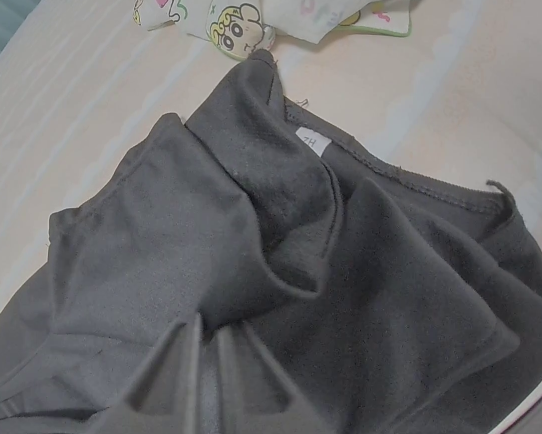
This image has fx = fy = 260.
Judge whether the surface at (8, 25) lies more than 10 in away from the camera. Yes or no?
Yes
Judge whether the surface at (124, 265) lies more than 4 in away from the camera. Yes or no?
Yes
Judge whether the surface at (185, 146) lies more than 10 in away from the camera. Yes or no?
No
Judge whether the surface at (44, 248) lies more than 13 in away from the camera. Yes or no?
No
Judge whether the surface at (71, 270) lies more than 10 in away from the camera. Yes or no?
No
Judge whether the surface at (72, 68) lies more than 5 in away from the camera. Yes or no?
Yes
